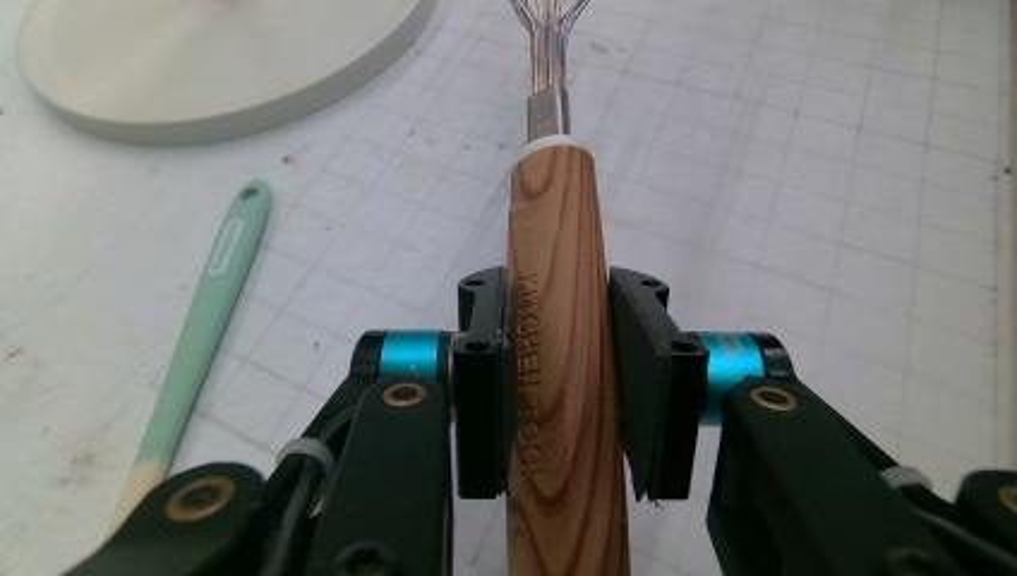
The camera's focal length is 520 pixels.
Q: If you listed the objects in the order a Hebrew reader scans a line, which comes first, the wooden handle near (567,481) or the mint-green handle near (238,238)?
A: the wooden handle
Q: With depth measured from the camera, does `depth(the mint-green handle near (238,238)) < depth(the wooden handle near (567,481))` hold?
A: no
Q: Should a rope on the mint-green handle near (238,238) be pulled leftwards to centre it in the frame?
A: no
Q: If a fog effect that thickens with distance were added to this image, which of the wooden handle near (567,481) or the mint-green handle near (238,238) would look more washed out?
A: the mint-green handle
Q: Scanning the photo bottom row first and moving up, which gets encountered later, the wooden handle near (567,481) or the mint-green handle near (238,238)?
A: the mint-green handle
